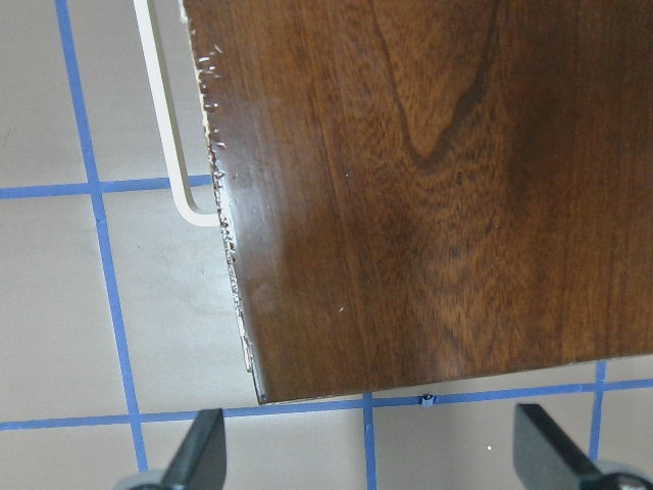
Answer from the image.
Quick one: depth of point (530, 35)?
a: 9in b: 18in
a
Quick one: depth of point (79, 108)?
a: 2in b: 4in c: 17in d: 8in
c
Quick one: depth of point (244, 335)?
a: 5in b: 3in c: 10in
c
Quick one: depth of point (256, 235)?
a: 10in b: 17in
a
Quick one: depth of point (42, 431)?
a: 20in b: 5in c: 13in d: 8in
a
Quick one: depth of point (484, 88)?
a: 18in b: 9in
b
